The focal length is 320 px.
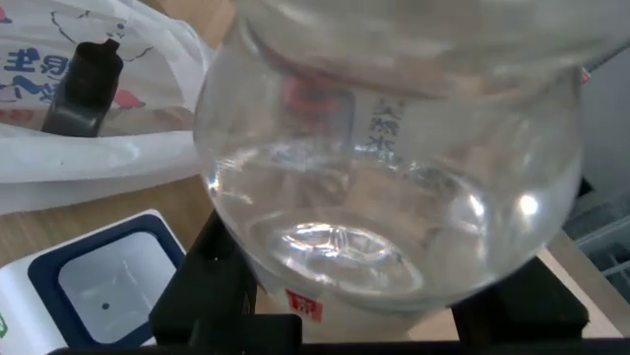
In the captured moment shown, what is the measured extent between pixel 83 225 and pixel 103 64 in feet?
0.48

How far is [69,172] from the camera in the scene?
25.9 centimetres

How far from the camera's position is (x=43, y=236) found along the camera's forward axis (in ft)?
0.90

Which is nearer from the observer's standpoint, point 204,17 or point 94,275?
point 94,275

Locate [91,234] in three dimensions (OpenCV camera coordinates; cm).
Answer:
(-18.6, 5.0, 26.7)

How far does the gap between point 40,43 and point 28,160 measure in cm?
13.1

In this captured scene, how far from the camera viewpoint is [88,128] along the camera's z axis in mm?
278

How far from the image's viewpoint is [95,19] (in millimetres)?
312

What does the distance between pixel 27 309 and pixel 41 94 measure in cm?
21.2

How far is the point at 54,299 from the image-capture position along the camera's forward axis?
22.3 cm

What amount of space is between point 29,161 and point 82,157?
0.109 ft

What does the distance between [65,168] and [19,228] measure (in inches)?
2.80

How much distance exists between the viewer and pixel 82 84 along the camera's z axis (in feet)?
0.86

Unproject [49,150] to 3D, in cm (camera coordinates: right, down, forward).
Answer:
(-20.2, -1.9, 24.4)

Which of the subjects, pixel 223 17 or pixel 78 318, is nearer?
pixel 78 318

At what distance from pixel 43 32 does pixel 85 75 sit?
0.09 m

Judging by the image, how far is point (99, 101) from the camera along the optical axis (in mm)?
278

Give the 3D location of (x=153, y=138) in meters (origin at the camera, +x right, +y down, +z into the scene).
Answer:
(-0.151, -0.035, 0.303)

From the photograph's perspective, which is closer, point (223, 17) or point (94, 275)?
point (94, 275)

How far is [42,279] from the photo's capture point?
0.23 metres

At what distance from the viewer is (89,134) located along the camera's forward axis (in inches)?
11.09
